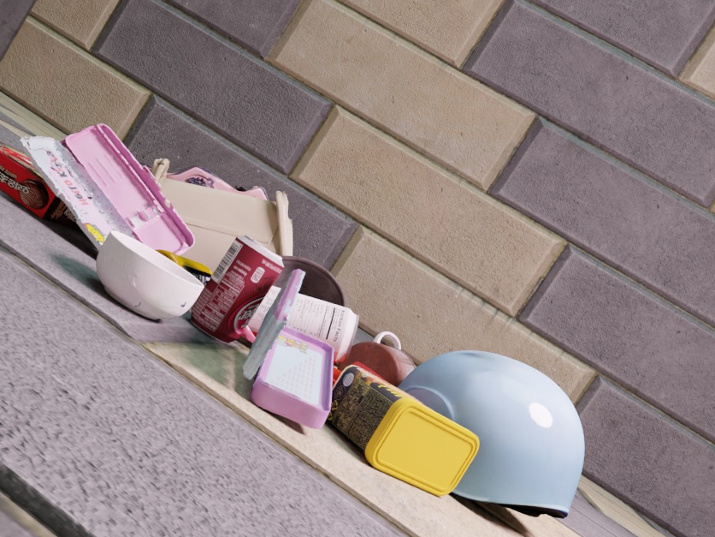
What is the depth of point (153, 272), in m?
0.73
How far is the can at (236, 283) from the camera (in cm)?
88.0
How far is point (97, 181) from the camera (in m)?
0.92
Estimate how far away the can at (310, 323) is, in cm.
95.8
